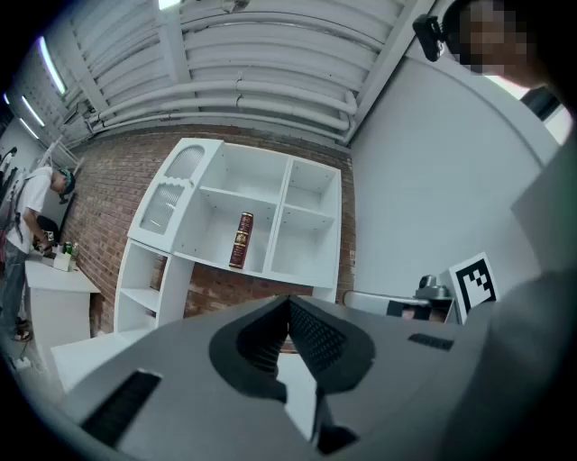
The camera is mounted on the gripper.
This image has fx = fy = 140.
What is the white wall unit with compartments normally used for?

storing or displaying things

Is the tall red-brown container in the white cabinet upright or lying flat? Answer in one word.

Upright

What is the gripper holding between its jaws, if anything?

nothing

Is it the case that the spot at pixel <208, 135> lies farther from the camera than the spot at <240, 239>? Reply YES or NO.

YES

